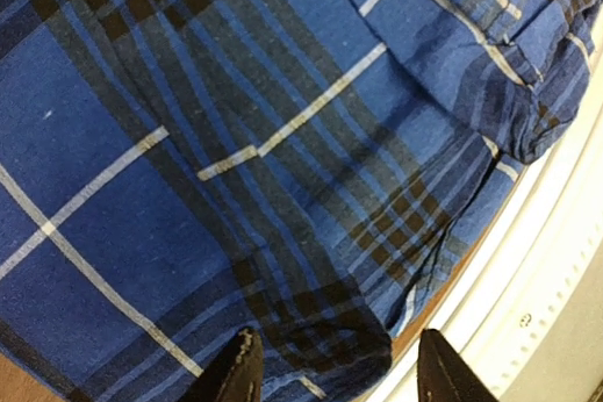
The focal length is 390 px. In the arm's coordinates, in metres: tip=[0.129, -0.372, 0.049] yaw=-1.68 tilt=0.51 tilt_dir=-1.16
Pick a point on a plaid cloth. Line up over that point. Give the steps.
Plaid cloth: at (259, 84)
Spot straight below the gripper: (314, 314)
Gap right in the image ≈ -0.007 m
Gap up in the image ≈ 0.067 m
Image right, in the arm's axes = (cos(yaw), sin(yaw)) = (cos(-1.68), sin(-1.68)) = (-0.109, -0.994)
Image up, in the arm's axes = (-sin(yaw), cos(yaw)) = (0.994, -0.109)
Move = gap right * image right + gap up * image up = -0.007 * (-0.109, -0.994) + 0.067 * (0.994, -0.109) = (0.067, 0.000) m
Goal = tip + move = (0.129, -0.372) + (0.067, 0.000) = (0.196, -0.372) m
Distance to move = sqrt(0.067^2 + 0.000^2) = 0.067 m
Lined up before the move (within 0.02 m)? 0.067 >= 0.02, so no
